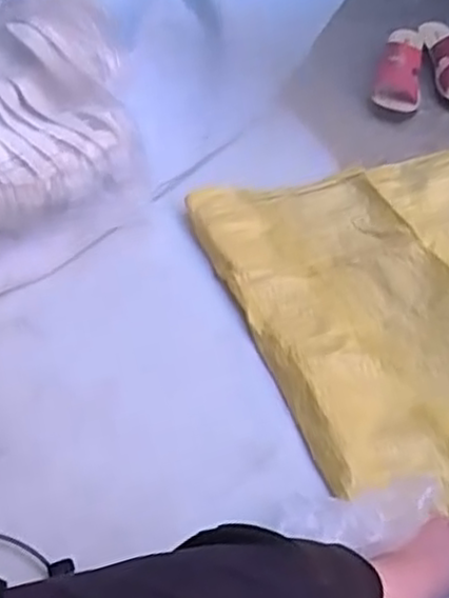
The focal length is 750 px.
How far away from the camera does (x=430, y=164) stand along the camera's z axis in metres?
1.198

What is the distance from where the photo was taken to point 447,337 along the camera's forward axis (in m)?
0.938

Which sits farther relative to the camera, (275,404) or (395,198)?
(395,198)

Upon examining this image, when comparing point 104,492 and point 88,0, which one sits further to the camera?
point 88,0

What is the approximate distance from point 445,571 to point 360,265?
1.441ft

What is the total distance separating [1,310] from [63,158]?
217 mm

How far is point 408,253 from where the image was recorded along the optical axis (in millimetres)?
1028

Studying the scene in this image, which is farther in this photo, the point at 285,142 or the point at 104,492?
the point at 285,142

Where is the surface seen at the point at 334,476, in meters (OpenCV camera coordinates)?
(0.125, 0.203, 0.840)

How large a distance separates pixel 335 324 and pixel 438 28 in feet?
2.335

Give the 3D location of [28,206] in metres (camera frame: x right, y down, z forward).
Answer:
(-0.256, -0.119, 1.017)

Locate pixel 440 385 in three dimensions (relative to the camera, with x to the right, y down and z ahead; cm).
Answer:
(26.6, 10.8, 91.5)

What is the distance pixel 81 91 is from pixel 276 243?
0.344 metres

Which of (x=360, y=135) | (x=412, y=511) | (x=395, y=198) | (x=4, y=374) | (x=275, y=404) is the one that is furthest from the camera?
(x=360, y=135)

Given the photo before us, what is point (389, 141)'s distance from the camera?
126.8cm

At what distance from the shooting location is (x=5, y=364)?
0.995m

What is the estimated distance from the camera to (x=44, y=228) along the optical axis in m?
1.056

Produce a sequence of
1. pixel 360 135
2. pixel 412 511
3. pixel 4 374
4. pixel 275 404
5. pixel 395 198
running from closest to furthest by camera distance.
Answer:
pixel 412 511
pixel 275 404
pixel 4 374
pixel 395 198
pixel 360 135

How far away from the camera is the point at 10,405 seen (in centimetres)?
98.1

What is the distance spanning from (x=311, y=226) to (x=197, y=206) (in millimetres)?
167

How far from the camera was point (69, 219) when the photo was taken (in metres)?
1.055

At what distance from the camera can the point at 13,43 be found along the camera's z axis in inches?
41.95

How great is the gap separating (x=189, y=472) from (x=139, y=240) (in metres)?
0.350
